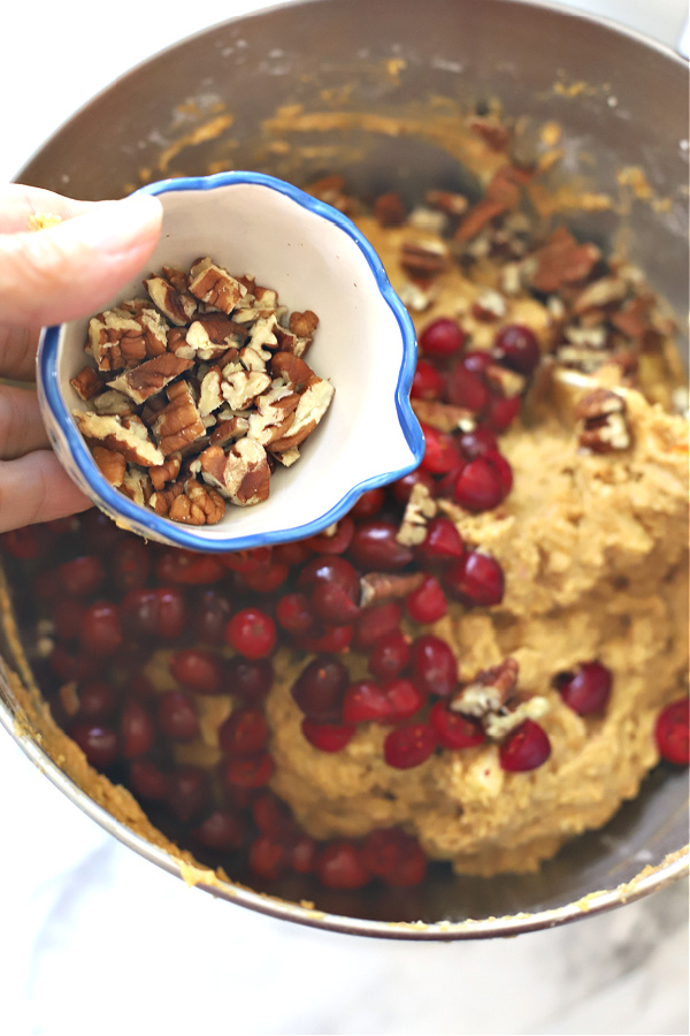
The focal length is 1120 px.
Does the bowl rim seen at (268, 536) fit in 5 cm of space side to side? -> No
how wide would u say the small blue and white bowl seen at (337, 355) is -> 8.5 cm
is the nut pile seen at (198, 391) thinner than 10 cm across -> Yes
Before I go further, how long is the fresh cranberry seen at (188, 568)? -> 1.8 cm
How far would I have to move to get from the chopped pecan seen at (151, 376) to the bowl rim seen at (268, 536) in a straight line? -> 4.7 cm
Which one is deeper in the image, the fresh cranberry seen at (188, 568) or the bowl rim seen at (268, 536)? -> The fresh cranberry
